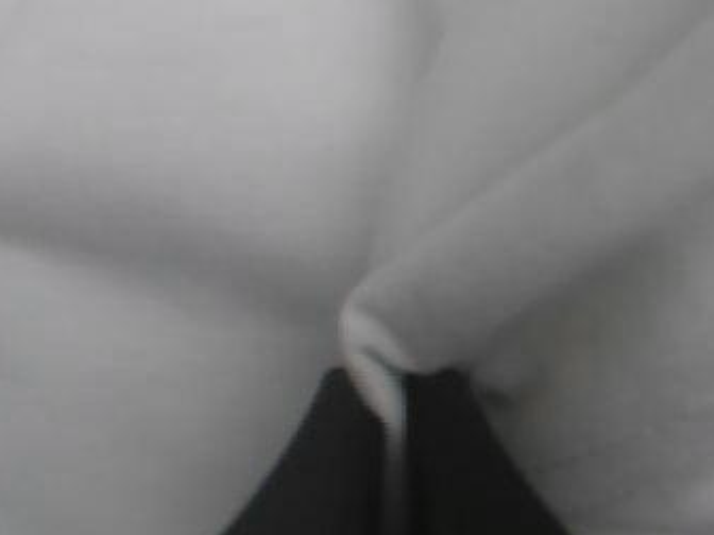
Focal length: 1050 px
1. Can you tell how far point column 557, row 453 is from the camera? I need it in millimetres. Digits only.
124
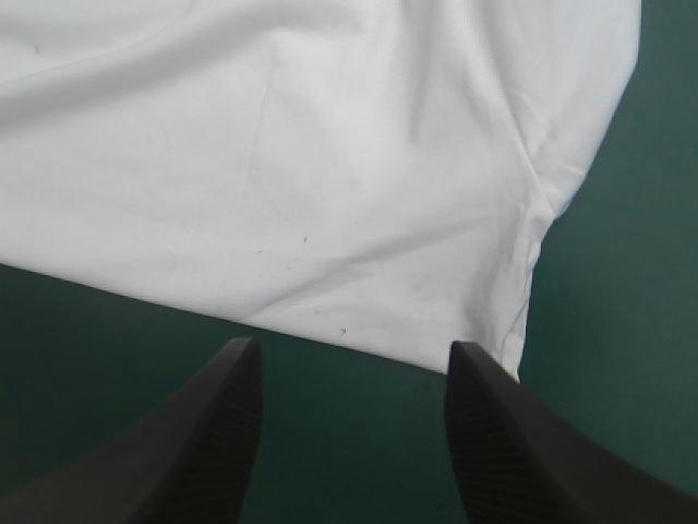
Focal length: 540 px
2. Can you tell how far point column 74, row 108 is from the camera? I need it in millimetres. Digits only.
311
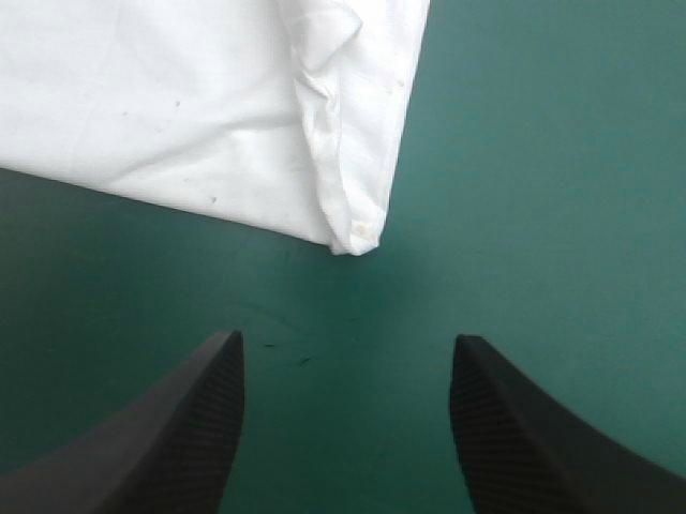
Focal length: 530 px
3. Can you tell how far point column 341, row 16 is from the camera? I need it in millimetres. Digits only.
225
